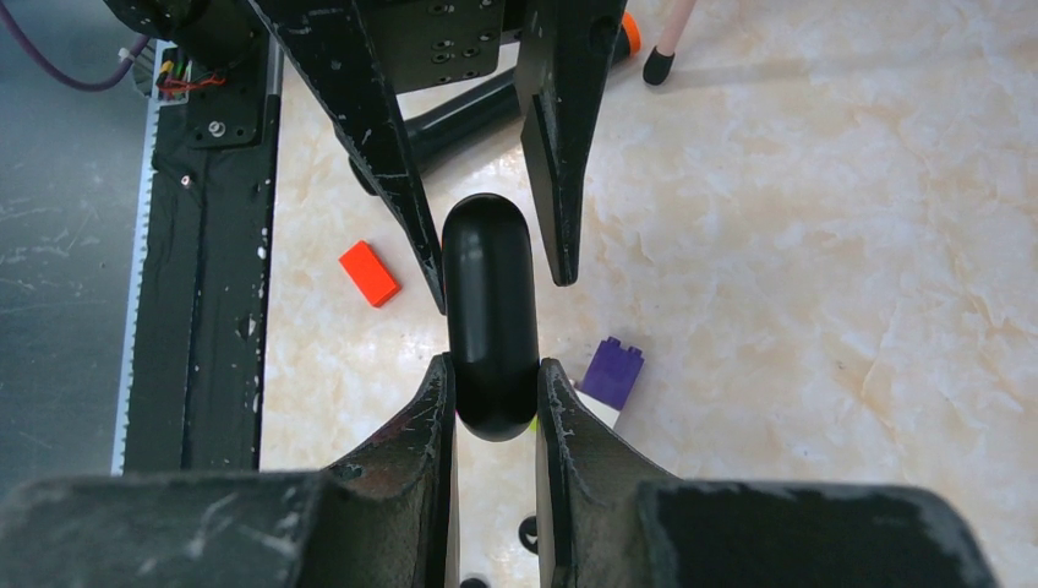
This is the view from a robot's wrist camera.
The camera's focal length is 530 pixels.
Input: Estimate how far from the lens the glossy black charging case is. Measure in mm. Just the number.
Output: 134
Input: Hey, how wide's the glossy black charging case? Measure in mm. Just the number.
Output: 23
